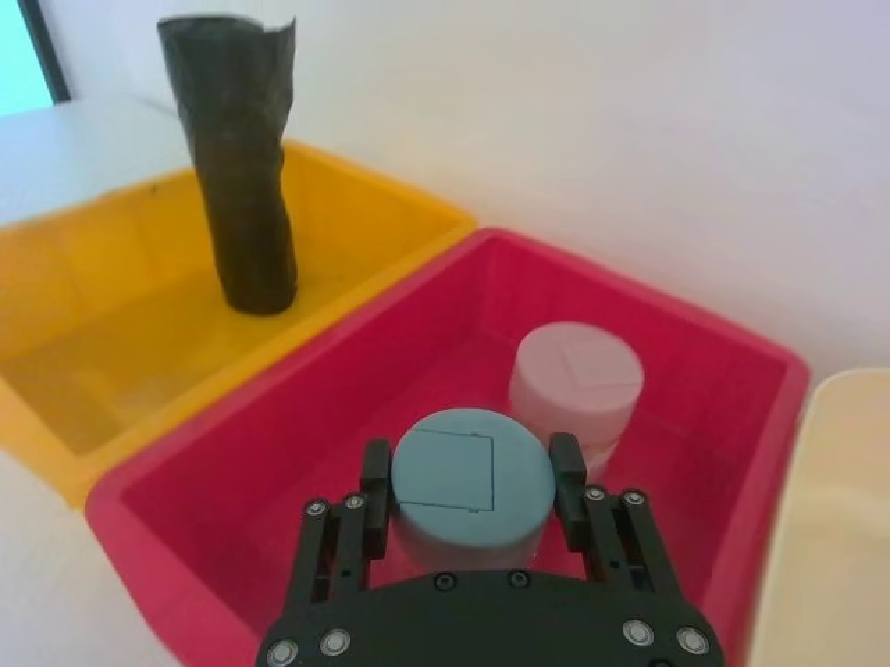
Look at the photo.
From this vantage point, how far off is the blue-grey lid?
15.7cm
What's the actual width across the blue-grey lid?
4.6cm
